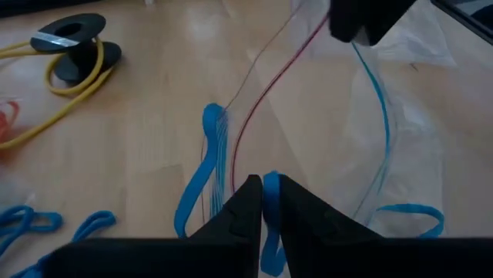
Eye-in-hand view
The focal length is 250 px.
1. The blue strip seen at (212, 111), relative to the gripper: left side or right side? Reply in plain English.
To bring the tool in line with the blue strip seen at (212, 111), nudge it left.
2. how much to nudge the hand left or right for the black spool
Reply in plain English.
The left/right gap between the gripper fingers and the black spool measures 17.6 cm to the left.
